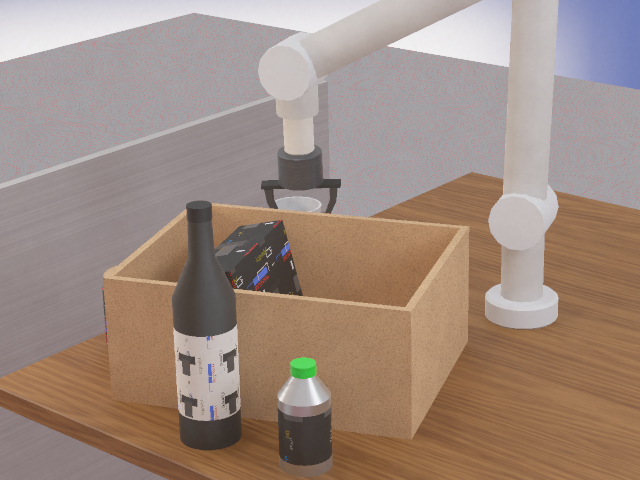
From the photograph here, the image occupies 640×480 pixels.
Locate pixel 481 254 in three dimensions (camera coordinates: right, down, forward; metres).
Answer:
(0.256, 0.023, 2.472)

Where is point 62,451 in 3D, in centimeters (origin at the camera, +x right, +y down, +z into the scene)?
(-44.6, 36.6, 270.2)

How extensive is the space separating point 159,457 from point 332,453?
20.8cm

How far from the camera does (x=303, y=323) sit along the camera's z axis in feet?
6.196

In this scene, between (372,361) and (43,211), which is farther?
(43,211)

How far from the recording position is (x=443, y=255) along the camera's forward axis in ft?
6.575

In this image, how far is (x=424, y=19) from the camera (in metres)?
2.106

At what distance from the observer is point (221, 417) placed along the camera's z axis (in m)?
1.872

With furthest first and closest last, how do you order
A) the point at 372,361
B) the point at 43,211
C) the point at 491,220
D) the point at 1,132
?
1. the point at 1,132
2. the point at 43,211
3. the point at 491,220
4. the point at 372,361

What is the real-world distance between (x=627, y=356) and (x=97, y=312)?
0.994 meters

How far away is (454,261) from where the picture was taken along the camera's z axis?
2035mm

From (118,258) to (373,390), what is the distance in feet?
3.046

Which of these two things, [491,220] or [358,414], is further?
[491,220]

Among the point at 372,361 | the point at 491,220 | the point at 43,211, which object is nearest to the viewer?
the point at 372,361

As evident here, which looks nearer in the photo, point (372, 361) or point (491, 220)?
point (372, 361)

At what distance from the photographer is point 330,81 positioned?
275.32 inches

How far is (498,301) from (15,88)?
201.53 inches

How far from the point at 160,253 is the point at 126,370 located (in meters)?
0.184

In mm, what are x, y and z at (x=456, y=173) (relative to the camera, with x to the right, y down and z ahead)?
(501, -244, 5729)

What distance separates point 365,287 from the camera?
2.173m

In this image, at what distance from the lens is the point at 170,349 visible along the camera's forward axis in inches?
77.24

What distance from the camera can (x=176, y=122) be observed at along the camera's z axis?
6.434m

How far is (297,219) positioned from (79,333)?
659 millimetres
